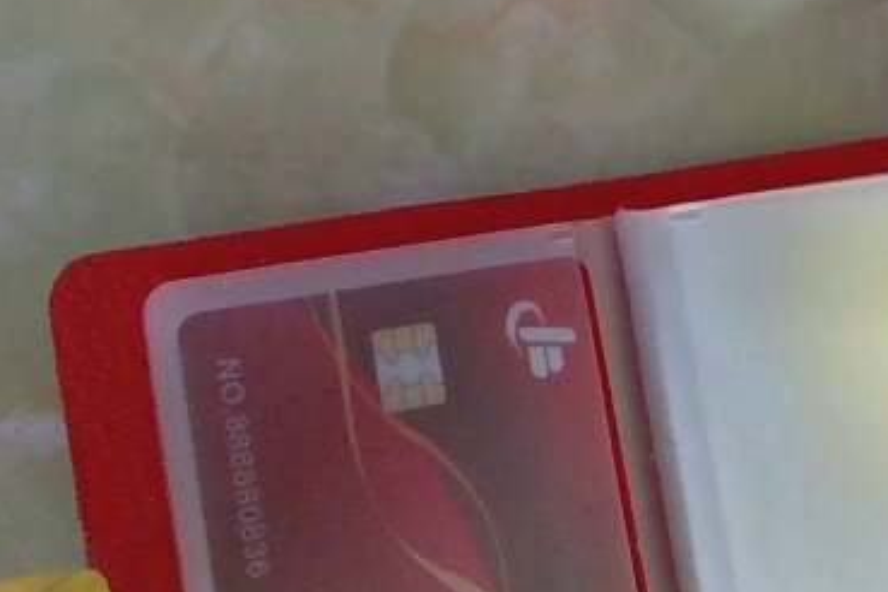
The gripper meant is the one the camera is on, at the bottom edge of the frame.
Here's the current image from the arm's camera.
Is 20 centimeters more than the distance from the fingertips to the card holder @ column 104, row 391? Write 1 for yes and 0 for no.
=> 1
